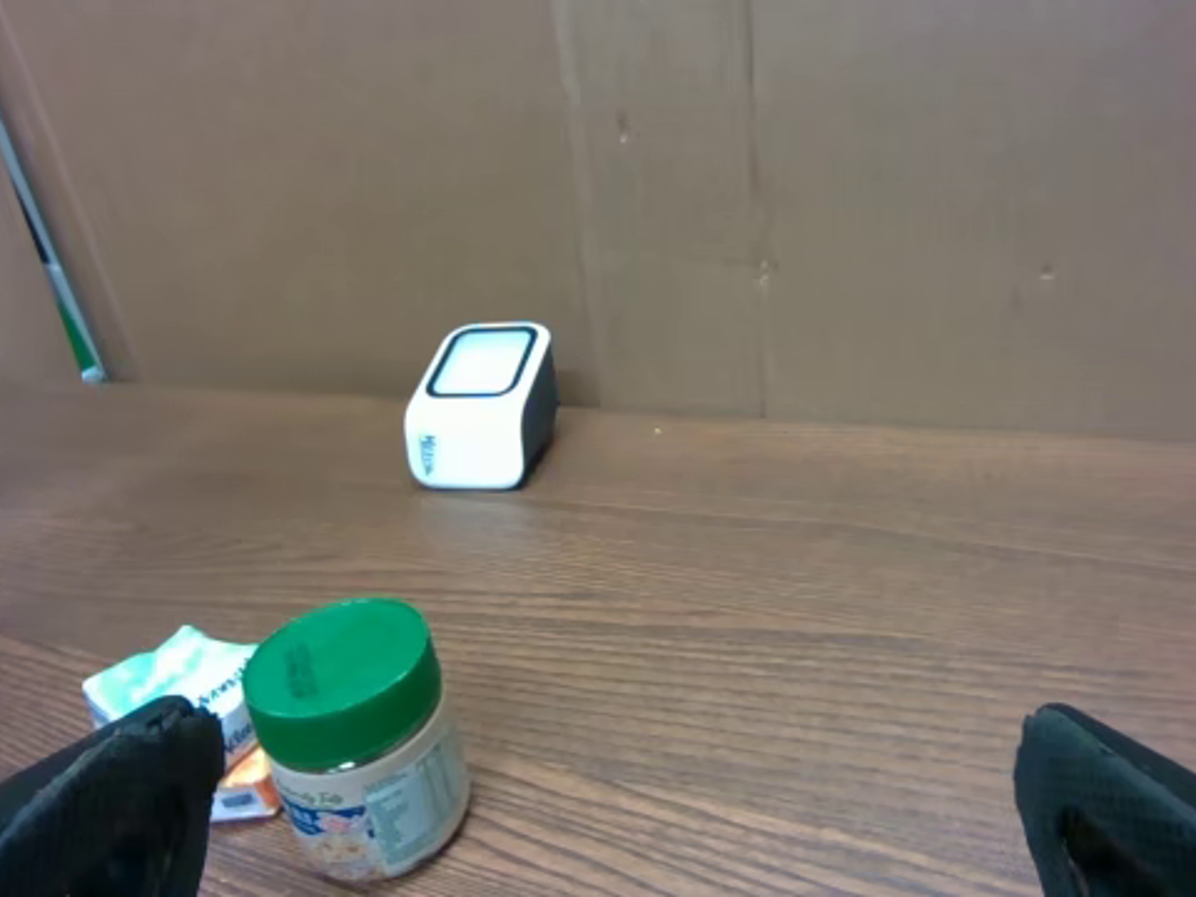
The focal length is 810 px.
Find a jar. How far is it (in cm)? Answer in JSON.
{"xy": [345, 688], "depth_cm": 26.9}
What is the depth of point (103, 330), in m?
0.965
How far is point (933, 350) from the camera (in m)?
0.581
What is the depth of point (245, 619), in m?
0.462
